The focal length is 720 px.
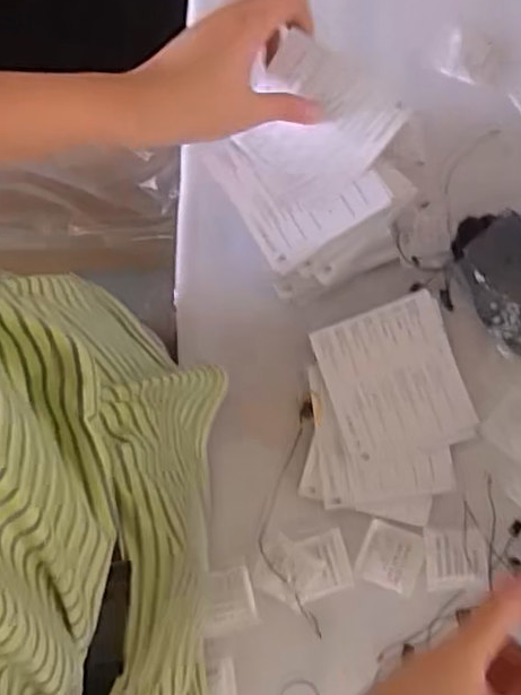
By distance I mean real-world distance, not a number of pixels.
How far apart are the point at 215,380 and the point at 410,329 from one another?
0.451 feet

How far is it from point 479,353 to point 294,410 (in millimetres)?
137

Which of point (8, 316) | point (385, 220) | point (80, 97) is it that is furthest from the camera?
point (385, 220)

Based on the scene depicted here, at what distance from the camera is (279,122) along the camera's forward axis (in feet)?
1.572

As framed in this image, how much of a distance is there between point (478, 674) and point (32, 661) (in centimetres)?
17.8

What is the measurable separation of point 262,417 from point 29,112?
0.804 feet

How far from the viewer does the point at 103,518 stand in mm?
357

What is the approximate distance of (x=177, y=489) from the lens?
0.425m

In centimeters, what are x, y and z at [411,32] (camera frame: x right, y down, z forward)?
(12.0, -25.0, 54.7)

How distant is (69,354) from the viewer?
1.199ft

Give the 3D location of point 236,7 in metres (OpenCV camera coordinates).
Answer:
(-0.013, -0.202, 0.426)

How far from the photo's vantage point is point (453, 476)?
47.7 centimetres

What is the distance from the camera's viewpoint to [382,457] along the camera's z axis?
490 millimetres

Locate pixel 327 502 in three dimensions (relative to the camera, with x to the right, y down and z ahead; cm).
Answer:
(4.8, 10.5, 49.8)

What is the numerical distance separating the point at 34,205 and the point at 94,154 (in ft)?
0.630

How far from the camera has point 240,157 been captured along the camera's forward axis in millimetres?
484

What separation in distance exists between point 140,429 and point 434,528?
8.29 inches

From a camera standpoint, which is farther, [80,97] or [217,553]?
[217,553]

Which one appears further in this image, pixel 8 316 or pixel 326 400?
pixel 326 400

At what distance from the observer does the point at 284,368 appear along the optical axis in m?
0.522

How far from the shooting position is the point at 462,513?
48.0 centimetres

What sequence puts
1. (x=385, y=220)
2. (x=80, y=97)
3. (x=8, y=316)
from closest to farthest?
(x=8, y=316), (x=80, y=97), (x=385, y=220)
